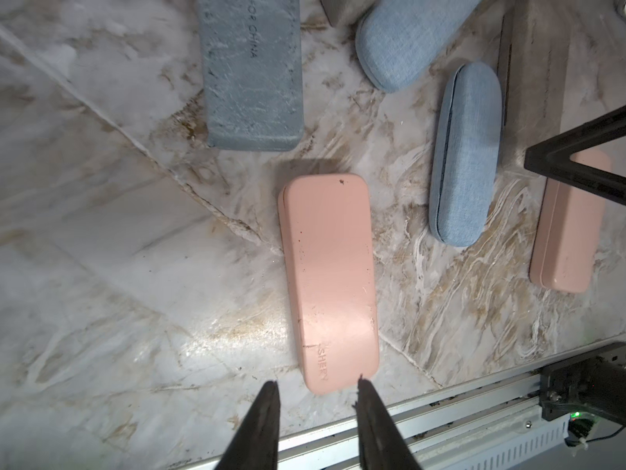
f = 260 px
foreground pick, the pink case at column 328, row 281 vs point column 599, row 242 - the pink case at column 328, row 281
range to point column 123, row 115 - 7.0 inches
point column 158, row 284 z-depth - 7.4 inches
